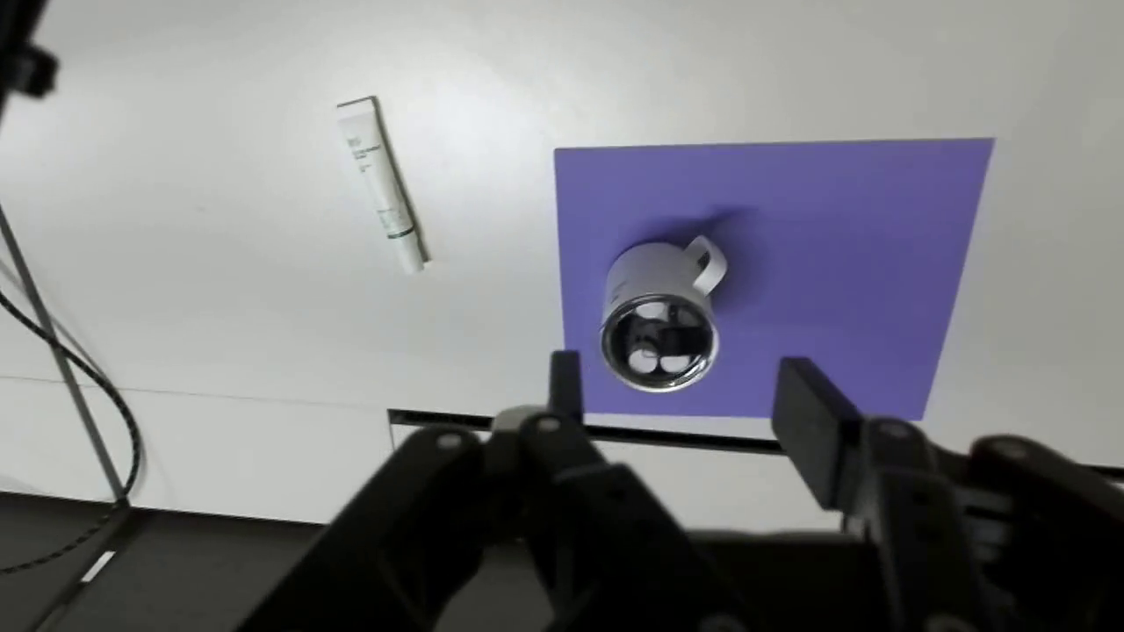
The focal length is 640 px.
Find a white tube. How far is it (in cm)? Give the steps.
Pixel: (356, 115)
Edge pixels: (352, 102), (407, 272)
Apparent size = √((407 - 352)² + (272 - 102)²) = 179 px
True size ≈ 14.1 cm
Depth = focal length · true size / apparent size = 640 · 14.1 / 179 = 50.4 cm
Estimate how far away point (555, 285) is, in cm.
56.4
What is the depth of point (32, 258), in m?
0.605
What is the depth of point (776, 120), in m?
0.478
